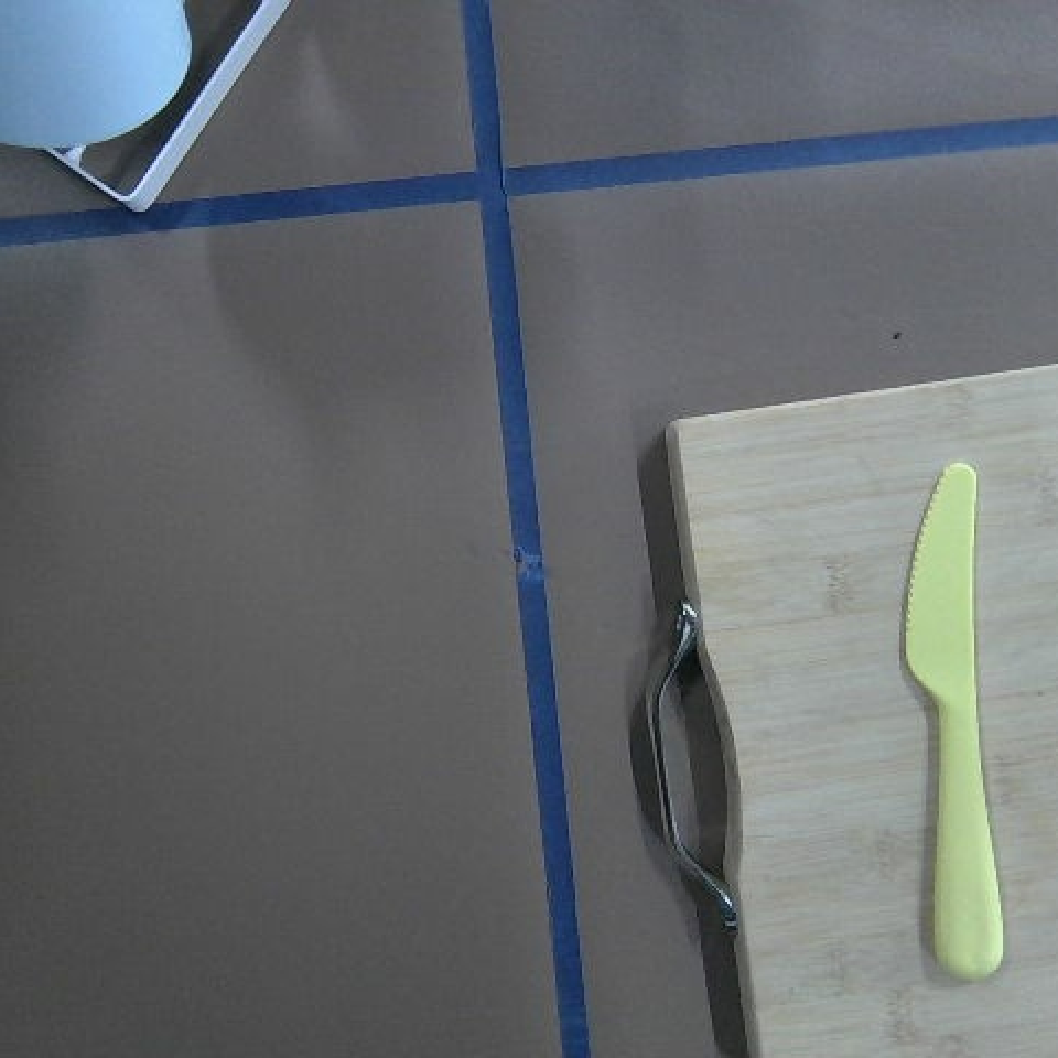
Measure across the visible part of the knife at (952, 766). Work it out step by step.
Physical span: about 17.1 cm
Opposite edges: (935, 487), (965, 979)
Span in pixels = sqrt((965 - 935)^2 + (979 - 487)^2) = 493 px
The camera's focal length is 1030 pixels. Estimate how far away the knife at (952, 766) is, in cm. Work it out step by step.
Distance = focal length * physical span / span in pixels = 1030 * 17.1 / 493 = 35.7 cm
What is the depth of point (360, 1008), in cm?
36.4
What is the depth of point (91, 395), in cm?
36.1
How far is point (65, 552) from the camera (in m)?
0.361
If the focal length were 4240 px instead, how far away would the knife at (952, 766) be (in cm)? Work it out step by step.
Distance = focal length * physical span / span in pixels = 4240 * 17.1 / 493 = 147.1 cm
